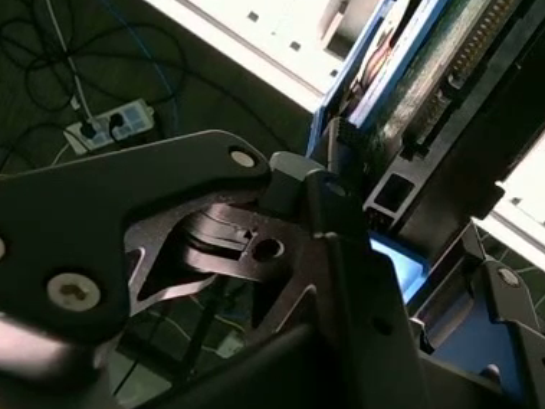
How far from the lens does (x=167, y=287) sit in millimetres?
106

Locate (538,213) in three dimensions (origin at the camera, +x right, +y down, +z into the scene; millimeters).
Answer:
(244, 9, 499)

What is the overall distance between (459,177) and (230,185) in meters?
0.057

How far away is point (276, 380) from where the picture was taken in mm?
76

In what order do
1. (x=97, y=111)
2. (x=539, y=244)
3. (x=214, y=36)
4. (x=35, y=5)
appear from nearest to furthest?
(x=214, y=36) → (x=539, y=244) → (x=35, y=5) → (x=97, y=111)

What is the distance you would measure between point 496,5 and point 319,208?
56mm

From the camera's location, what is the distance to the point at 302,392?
7.6 cm

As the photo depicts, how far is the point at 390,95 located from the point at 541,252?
0.434m

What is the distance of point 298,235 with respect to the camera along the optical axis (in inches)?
4.53

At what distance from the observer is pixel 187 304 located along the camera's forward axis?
1.752 metres

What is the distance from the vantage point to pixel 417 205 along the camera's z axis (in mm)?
133

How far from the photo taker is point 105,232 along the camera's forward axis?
82 mm

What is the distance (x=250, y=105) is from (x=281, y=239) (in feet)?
4.294

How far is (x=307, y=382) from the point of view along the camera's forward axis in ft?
0.255

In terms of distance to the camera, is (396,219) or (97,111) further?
(97,111)

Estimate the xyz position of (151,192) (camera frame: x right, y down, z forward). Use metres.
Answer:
(-0.019, -0.002, 0.093)

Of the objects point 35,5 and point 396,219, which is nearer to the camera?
point 396,219
